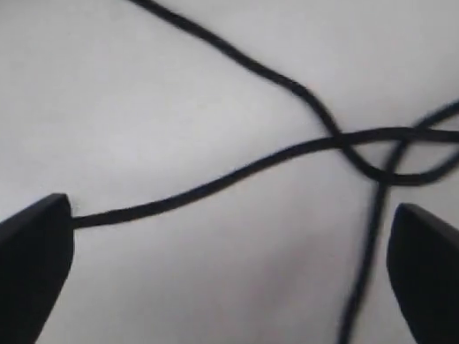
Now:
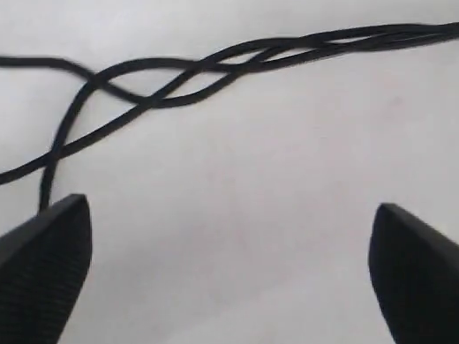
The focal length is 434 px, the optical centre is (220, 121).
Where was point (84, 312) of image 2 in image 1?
out of view
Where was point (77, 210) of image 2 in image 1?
on the gripper
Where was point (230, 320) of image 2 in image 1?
out of view
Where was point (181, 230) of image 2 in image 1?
hidden
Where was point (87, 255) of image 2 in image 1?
on the gripper
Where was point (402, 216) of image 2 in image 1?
on the gripper
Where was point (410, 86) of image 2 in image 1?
out of view
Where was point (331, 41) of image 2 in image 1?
out of view
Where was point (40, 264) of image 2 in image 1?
on the gripper
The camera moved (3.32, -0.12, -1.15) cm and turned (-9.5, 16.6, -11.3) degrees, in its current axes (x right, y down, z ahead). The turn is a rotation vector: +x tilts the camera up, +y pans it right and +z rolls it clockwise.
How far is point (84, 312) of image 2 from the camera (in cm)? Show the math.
Match in image 1: out of view, so can't triangulate
Depth ~ 26.7 cm
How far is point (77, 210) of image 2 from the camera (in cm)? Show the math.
Match in image 1: it moves with the camera, so can't triangulate
Depth ~ 10.8 cm
